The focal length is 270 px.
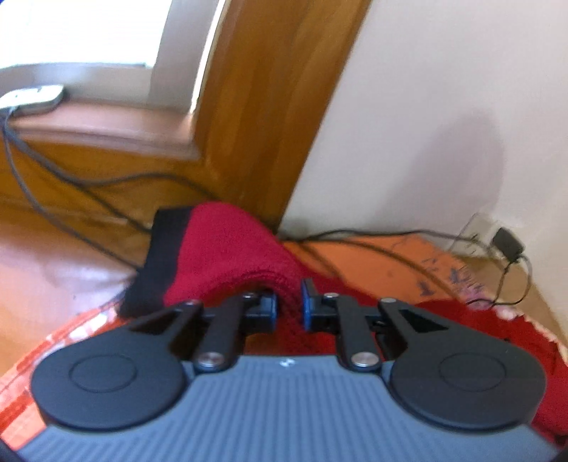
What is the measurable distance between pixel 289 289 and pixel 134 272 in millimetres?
158

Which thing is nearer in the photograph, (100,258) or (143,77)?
(100,258)

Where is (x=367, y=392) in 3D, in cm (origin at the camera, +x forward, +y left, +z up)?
(4.9, -1.8, -3.9)

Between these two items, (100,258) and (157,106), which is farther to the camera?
(157,106)

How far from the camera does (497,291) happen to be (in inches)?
15.48

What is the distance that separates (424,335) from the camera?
65 millimetres

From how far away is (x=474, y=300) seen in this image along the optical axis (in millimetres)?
318

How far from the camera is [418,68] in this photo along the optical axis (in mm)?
216

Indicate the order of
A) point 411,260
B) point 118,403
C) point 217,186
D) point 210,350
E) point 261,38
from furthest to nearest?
1. point 411,260
2. point 217,186
3. point 261,38
4. point 210,350
5. point 118,403

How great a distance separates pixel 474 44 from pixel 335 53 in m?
0.196

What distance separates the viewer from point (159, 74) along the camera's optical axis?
24.6 centimetres

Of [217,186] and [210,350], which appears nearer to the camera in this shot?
[210,350]

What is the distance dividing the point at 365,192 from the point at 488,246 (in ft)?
1.262

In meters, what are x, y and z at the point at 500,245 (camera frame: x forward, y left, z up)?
(0.416, -0.439, -0.051)

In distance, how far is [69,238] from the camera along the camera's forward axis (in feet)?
0.639

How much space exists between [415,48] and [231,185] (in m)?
0.232

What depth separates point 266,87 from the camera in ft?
0.623

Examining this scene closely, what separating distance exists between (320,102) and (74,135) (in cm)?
22.9

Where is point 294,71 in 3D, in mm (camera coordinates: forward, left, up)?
(185, -4, 117)

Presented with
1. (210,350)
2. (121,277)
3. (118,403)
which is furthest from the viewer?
(121,277)

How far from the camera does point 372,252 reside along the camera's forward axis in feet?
0.994

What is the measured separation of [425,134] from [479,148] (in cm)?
11.5

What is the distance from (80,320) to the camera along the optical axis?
0.457 ft
